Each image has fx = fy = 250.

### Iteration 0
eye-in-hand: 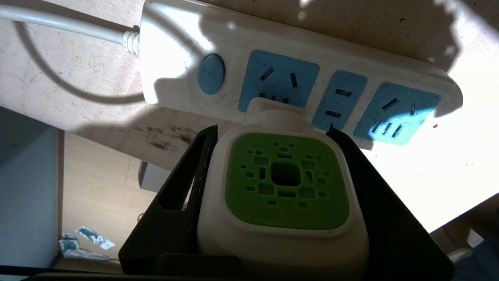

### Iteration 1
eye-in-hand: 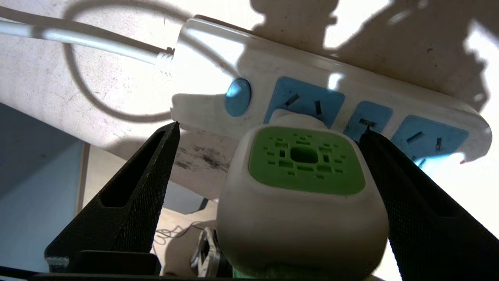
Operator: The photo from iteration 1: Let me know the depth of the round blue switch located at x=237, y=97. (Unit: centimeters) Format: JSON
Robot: {"result_cm": 13.1}
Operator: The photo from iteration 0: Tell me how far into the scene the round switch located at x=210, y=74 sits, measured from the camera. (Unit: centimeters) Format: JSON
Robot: {"result_cm": 12.7}
